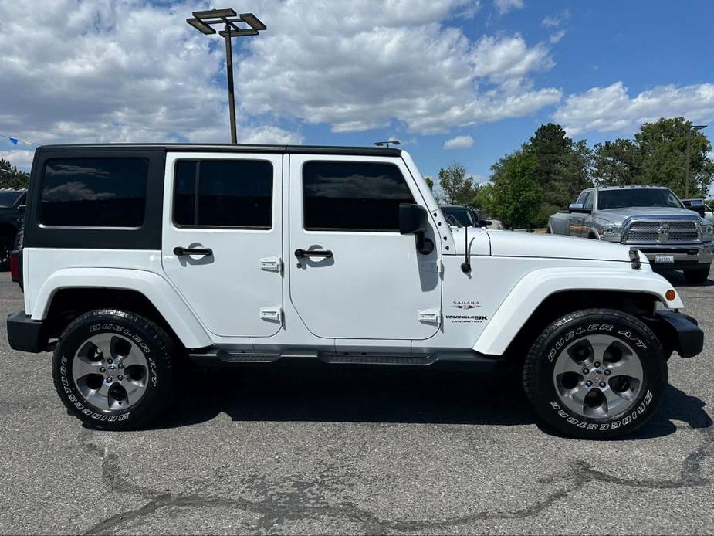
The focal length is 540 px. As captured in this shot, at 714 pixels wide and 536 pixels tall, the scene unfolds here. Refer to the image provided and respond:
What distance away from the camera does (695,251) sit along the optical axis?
31.8ft

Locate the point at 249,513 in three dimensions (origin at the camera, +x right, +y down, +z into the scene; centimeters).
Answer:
(-54, 124, 270)

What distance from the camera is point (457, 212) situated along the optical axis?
1380 cm

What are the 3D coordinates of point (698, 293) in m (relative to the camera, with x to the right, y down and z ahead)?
(5.96, 0.44, 9.34)

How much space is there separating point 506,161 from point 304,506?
217 feet

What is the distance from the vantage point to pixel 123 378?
147 inches

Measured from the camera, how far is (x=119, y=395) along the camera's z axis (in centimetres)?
379

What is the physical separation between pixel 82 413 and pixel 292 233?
194 cm

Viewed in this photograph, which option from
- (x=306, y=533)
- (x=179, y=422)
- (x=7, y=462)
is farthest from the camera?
(x=179, y=422)

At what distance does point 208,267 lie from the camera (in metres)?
3.62

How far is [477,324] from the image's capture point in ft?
11.8

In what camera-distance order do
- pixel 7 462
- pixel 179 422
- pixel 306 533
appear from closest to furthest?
pixel 306 533 < pixel 7 462 < pixel 179 422

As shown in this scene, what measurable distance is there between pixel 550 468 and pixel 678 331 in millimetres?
1284

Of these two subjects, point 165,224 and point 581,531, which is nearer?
point 581,531

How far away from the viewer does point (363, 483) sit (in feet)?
9.80

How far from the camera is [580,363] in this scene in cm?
352

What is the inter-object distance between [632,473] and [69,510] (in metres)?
3.07

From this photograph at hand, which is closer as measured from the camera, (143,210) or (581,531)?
(581,531)

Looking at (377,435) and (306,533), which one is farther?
(377,435)

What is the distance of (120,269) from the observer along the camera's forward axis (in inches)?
144

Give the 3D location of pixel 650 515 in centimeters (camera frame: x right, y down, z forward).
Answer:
(145, 122, 265)

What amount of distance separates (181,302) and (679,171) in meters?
59.9

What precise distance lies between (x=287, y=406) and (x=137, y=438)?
107 cm
